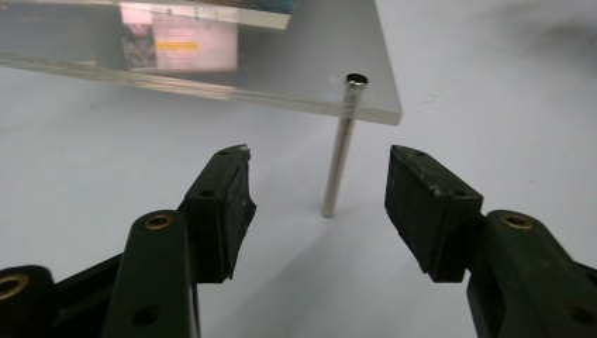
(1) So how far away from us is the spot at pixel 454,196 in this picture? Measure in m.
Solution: 0.072 meters
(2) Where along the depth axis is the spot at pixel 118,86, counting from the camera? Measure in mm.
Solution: 196 millimeters
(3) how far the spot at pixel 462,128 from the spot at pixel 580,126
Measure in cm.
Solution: 8.7 centimeters
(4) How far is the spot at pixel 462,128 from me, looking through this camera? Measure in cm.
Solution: 19.4 centimeters
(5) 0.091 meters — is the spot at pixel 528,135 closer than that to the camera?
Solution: nope
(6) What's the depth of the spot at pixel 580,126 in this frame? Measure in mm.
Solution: 205 millimeters
